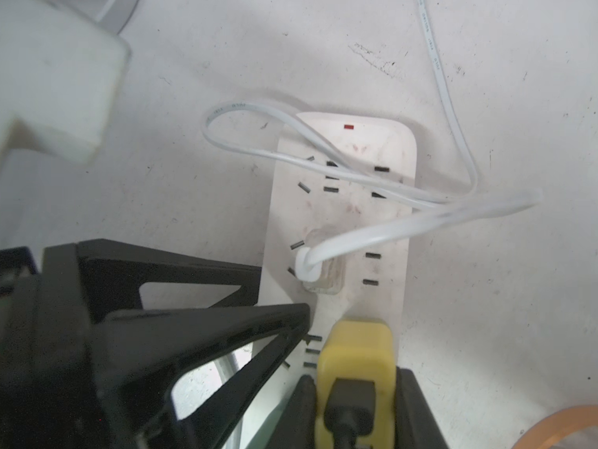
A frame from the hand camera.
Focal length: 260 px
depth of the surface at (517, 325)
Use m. 0.159 metres
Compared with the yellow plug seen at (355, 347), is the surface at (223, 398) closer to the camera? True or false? false
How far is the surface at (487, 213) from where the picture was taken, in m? 0.153 metres
